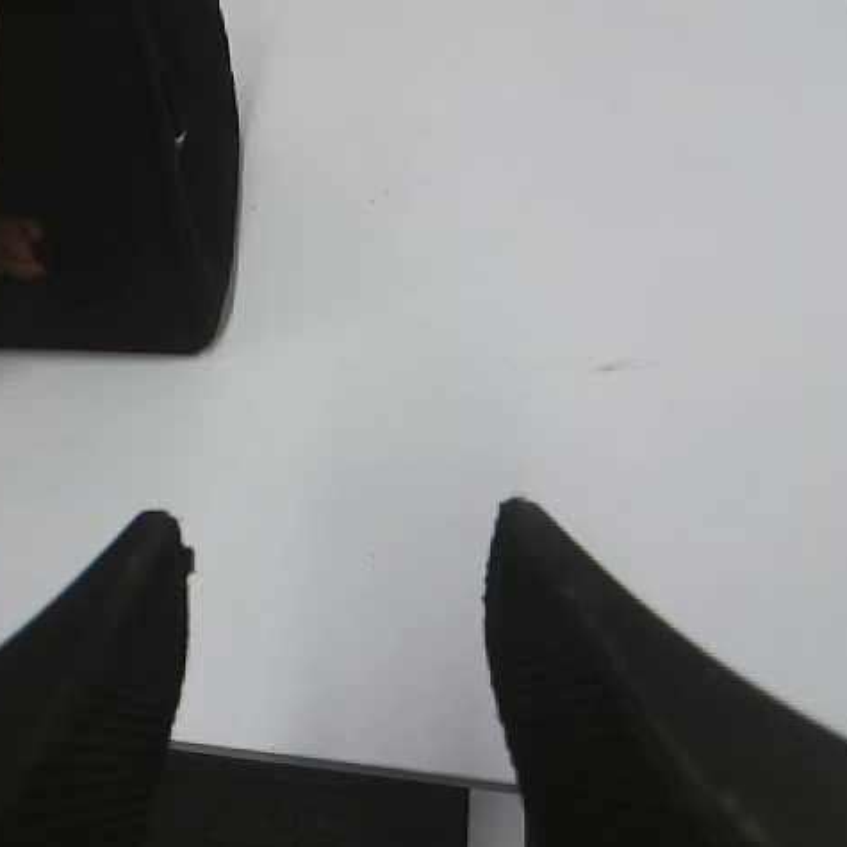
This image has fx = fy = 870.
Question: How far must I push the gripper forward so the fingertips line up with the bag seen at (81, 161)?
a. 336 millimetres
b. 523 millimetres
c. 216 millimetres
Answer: c.

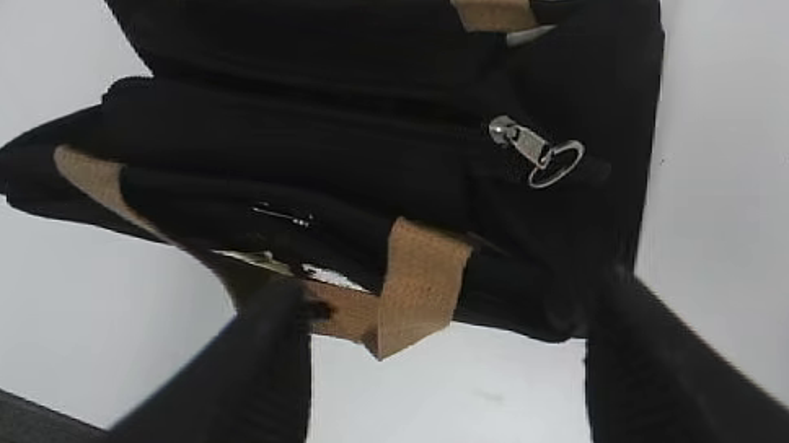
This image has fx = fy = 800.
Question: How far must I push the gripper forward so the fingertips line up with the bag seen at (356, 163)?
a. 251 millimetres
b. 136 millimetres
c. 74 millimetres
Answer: b.

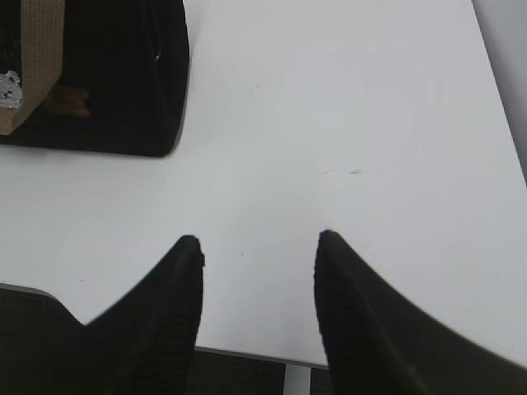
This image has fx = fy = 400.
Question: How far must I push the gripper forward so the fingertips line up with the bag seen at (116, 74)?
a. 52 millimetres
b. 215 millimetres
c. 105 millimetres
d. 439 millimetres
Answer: b.

